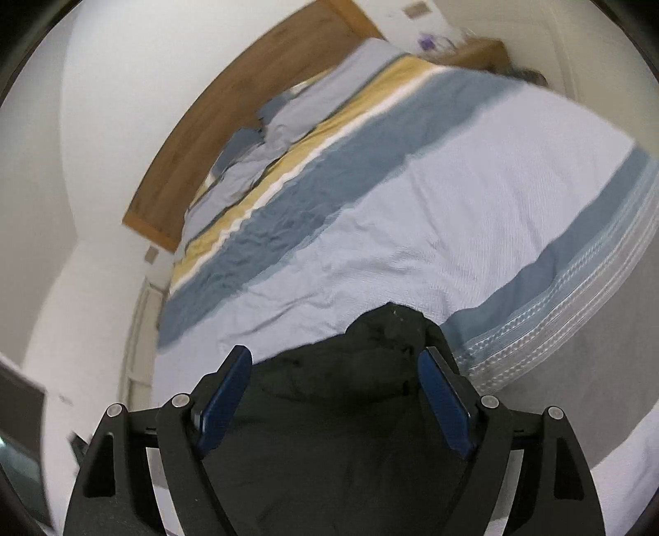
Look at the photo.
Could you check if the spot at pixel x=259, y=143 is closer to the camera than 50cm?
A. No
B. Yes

A

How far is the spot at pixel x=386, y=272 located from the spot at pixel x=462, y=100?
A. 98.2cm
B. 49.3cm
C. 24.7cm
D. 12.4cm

B

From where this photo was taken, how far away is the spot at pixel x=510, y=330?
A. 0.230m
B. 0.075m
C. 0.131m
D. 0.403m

A

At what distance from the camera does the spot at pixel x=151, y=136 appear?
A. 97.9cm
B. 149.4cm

A

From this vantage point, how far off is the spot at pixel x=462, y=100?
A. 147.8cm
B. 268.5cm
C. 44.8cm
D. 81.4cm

C

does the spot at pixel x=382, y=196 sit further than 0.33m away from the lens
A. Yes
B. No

A

